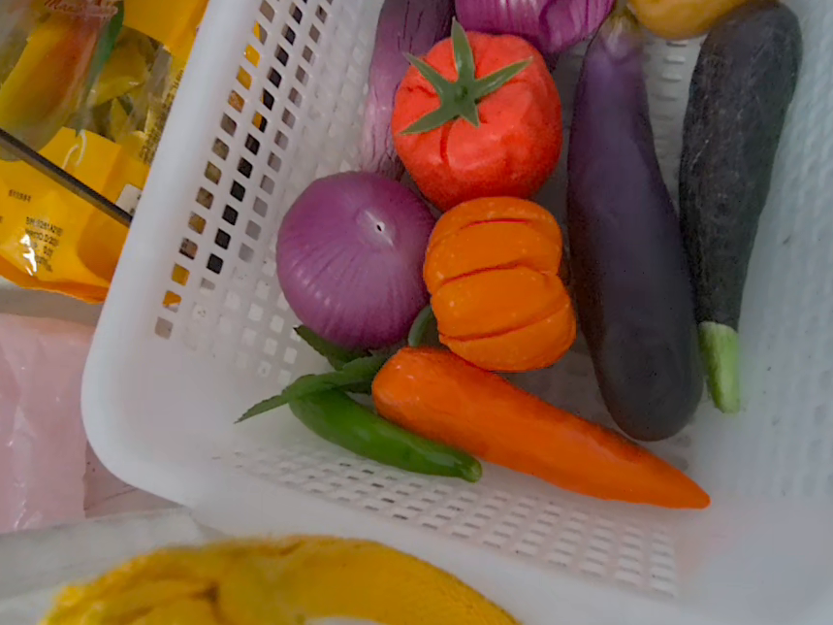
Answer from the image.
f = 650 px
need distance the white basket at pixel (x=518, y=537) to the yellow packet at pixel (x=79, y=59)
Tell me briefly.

Just about 30.1 centimeters.

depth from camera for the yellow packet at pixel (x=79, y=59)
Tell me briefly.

Around 32.3 centimeters.

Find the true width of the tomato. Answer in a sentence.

My estimate is 7.2 centimeters.

